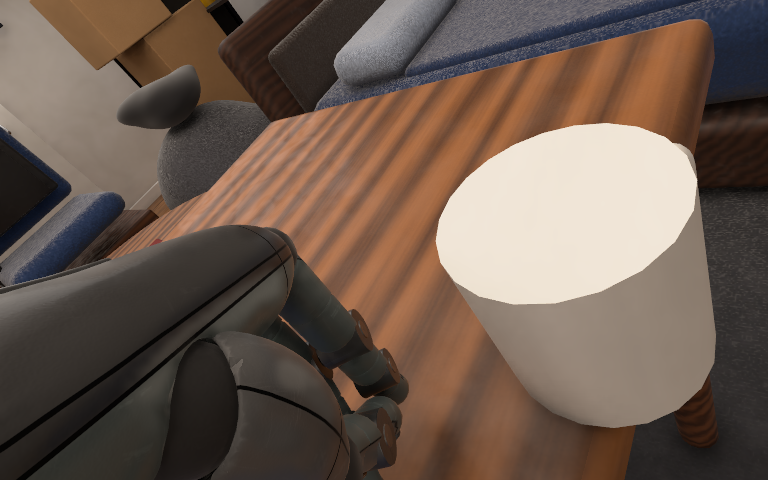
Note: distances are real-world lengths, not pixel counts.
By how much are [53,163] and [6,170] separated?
4.603 feet

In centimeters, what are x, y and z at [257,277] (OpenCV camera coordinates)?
(-3.2, 0.9, 11.3)

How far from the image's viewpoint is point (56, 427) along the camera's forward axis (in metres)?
0.06

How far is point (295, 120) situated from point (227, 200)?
170 millimetres

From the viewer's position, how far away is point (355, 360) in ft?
0.60

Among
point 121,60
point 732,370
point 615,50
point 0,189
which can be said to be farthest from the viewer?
point 121,60

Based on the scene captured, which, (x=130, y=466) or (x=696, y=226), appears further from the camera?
(x=696, y=226)

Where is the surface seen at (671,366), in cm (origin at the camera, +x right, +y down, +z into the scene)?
(10.3, 4.5, 16.0)

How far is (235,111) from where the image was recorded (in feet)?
7.02

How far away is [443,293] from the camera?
11.22 inches

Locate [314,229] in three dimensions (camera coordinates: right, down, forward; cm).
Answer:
(-6.6, -1.0, 42.4)

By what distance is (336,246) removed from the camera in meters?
0.39

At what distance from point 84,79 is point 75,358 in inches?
162.63

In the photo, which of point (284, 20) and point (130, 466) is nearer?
point (130, 466)

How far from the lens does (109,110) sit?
3.47 meters

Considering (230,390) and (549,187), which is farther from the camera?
(549,187)

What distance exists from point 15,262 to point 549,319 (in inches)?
93.29

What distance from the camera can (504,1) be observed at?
4.450 feet

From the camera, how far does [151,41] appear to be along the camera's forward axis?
2.44m

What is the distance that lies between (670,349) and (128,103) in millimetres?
2199

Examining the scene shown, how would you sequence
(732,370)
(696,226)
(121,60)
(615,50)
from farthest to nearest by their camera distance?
(121,60), (732,370), (615,50), (696,226)

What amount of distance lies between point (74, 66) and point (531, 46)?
3.52m

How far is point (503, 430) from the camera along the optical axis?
208 millimetres
